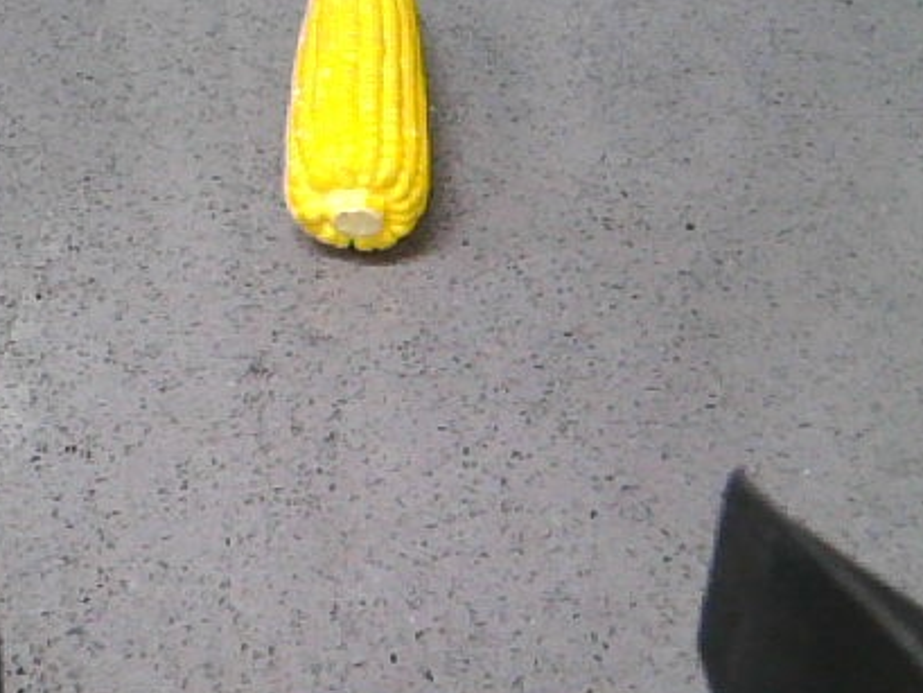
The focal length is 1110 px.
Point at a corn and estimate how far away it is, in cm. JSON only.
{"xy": [357, 129], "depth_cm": 37.8}
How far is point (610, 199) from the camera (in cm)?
41.9
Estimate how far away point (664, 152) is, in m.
0.437
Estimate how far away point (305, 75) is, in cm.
40.7
